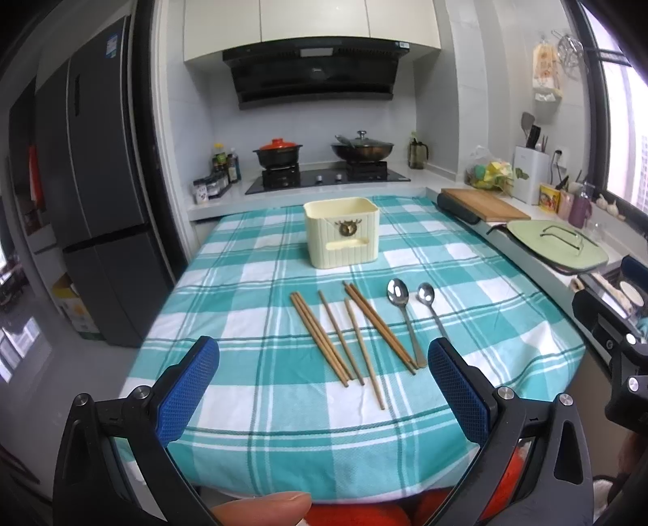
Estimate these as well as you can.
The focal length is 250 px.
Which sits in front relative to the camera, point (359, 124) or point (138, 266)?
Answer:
point (138, 266)
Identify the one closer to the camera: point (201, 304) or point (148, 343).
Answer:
point (148, 343)
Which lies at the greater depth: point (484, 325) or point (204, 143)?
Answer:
point (204, 143)
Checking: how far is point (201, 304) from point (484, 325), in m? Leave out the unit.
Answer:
0.557
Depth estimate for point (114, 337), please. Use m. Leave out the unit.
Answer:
1.213
